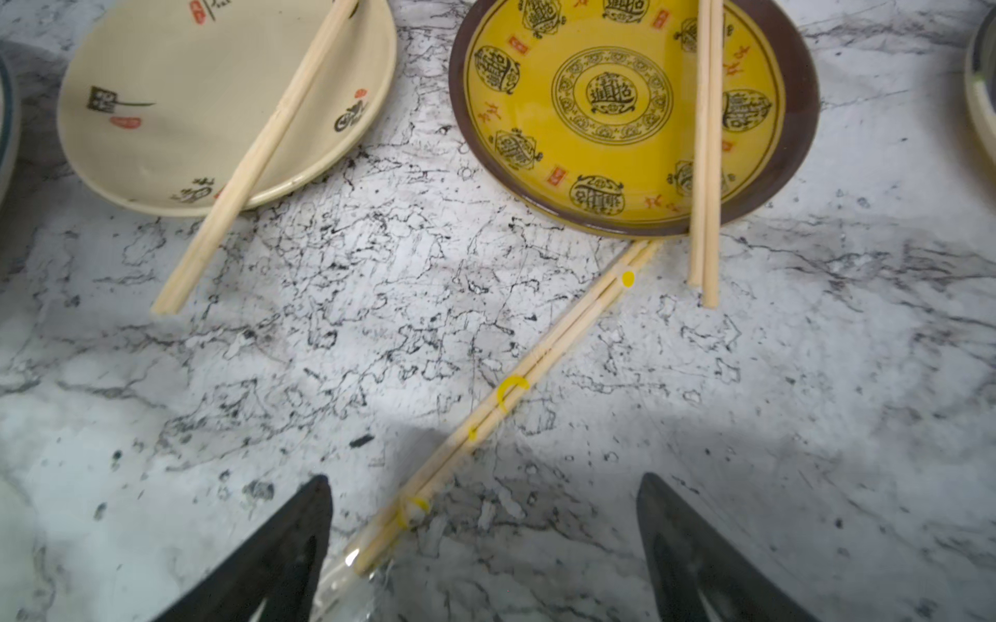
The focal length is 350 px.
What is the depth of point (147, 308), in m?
0.146
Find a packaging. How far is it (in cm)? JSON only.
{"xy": [336, 587], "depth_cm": 11.3}
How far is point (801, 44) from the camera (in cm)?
15.0
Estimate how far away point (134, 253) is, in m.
0.154
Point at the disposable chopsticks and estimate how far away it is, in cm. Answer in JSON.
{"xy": [500, 398], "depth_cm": 12.6}
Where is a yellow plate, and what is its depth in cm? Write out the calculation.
Position in the image: (592, 223)
Endpoints: (457, 124), (817, 124)
Size in pixels = 817 - 457 = 360 px
Real size ≈ 14.6 cm
Depth = focal length * real size / size in pixels = 350 * 14.6 / 360 = 14.2 cm
